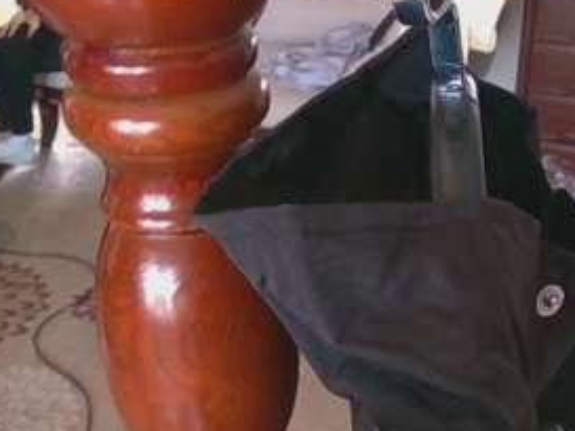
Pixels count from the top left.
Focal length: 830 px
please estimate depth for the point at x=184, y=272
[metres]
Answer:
Around 0.320m.
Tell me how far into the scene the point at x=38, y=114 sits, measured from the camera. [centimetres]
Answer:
Around 368.8cm.
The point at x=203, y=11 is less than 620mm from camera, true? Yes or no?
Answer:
Yes.
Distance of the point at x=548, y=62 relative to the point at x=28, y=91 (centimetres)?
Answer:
Around 202.5cm.
